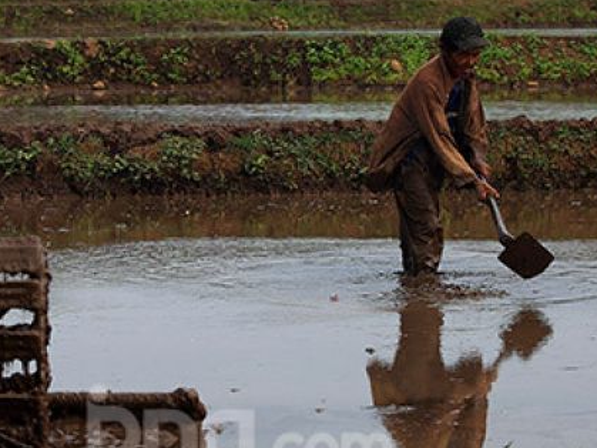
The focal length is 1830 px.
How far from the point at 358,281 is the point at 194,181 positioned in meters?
3.53

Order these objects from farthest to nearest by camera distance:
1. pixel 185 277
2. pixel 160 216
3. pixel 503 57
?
pixel 503 57
pixel 160 216
pixel 185 277

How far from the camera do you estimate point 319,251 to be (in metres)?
11.7

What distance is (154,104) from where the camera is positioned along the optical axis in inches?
800

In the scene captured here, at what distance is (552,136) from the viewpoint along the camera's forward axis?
14.8 metres

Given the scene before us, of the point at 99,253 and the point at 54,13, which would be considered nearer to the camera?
the point at 99,253

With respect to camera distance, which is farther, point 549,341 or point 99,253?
point 99,253

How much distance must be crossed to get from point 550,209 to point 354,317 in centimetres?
432

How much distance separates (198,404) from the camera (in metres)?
7.32

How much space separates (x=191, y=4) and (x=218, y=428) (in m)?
22.6

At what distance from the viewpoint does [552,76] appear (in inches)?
906

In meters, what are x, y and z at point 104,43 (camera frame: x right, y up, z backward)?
(-2.41, 2.24, -22.59)

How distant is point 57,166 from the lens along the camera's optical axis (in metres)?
13.9

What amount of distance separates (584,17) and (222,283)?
20175 millimetres

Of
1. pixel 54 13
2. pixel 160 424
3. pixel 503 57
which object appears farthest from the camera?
pixel 54 13

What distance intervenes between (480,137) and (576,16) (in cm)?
1973

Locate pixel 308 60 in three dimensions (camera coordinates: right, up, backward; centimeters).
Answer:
(13, 205, -2302)

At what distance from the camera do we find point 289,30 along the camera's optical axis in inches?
1118

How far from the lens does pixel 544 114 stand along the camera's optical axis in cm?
1916

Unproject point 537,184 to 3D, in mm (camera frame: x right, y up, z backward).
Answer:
(1884, 312, -14561)

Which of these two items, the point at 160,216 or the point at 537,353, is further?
the point at 160,216

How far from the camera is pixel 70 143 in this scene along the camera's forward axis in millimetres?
14155

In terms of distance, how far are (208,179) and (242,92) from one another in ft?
27.0
